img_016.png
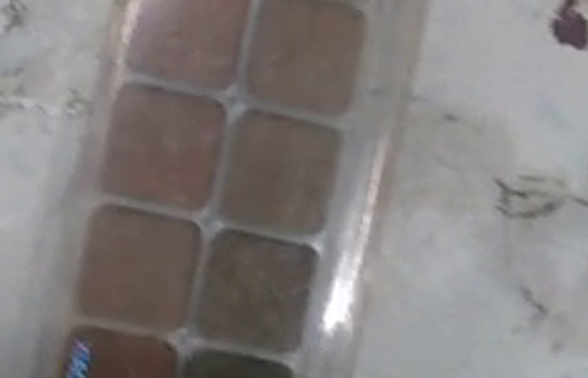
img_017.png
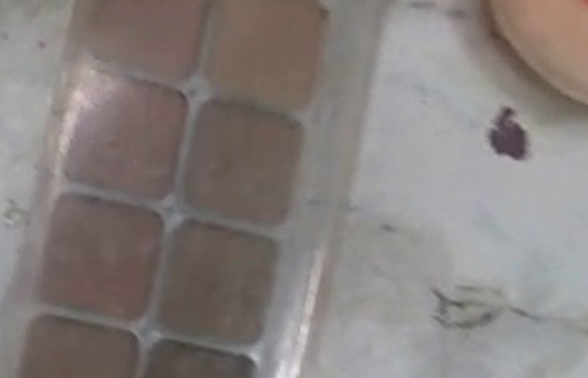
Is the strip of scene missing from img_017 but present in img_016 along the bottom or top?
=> bottom
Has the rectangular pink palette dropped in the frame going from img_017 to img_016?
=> no
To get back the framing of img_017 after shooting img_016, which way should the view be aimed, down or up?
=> up
